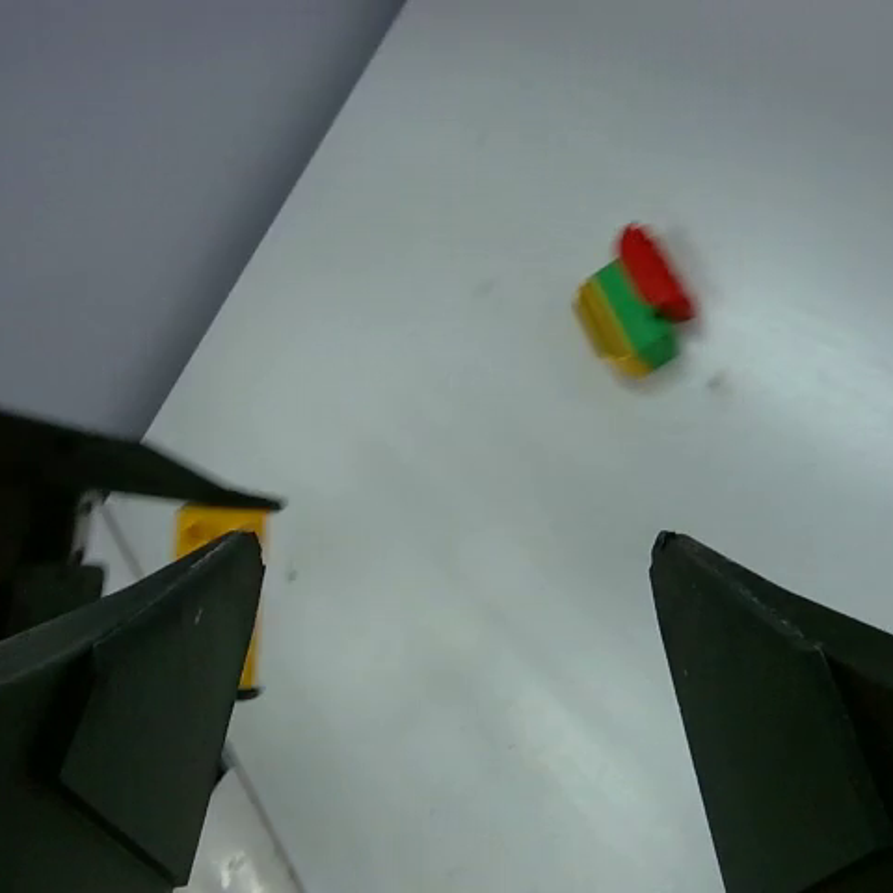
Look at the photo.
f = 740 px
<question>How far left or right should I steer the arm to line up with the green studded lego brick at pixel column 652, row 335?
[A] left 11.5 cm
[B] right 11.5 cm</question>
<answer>[B]</answer>
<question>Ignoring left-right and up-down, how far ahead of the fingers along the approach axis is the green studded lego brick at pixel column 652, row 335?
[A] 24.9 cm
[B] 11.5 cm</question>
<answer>[A]</answer>
